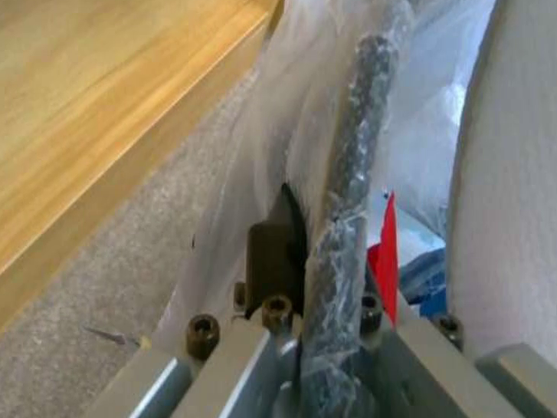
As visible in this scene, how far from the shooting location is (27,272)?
319 mm

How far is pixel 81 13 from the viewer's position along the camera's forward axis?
1.292 feet

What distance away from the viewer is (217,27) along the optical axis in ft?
1.541

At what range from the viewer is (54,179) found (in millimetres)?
320

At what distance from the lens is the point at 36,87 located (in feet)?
1.122

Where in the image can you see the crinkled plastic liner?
(253, 153)

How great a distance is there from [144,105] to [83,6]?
0.112 m

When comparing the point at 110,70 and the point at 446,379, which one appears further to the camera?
the point at 110,70

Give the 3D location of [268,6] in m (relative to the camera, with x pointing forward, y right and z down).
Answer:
(0.511, -0.015, -0.207)

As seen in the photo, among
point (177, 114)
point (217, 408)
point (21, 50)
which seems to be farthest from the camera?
point (177, 114)

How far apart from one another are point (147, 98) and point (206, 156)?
0.130 m

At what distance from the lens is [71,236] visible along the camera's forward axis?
0.360m

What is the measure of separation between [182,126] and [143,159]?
0.073 metres

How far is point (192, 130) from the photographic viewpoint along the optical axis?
51.1 centimetres

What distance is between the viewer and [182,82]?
418 millimetres

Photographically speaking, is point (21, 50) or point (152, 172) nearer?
point (21, 50)

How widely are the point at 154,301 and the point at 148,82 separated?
181 millimetres

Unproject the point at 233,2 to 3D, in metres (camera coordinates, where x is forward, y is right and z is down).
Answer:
(0.498, -0.062, -0.206)
